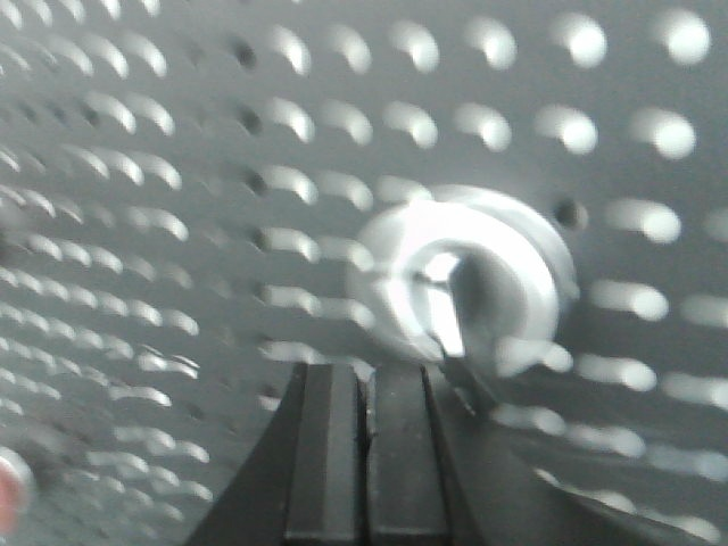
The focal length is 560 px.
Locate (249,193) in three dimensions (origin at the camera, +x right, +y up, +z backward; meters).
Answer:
(-0.032, 0.017, -0.156)

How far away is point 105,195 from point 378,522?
0.479 ft

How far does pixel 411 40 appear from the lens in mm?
129

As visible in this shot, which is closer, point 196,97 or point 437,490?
point 437,490

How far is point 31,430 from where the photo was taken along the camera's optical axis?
0.24 meters

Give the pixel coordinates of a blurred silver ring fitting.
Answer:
[466, 279]

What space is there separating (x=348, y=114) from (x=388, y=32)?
0.02m

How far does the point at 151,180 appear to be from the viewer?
17.0cm

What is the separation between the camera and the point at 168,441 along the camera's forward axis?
0.20 metres

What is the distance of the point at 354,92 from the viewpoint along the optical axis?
5.37 inches

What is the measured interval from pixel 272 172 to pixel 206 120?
0.03m

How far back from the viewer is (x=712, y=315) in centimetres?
12.1

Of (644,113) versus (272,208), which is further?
(272,208)

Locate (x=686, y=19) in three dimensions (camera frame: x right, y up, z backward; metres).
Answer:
(0.062, 0.046, -0.110)

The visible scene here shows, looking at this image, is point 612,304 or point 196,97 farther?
point 196,97

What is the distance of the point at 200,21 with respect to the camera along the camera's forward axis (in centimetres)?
14.8

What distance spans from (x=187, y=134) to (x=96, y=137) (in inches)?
1.35

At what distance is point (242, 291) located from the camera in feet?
0.55
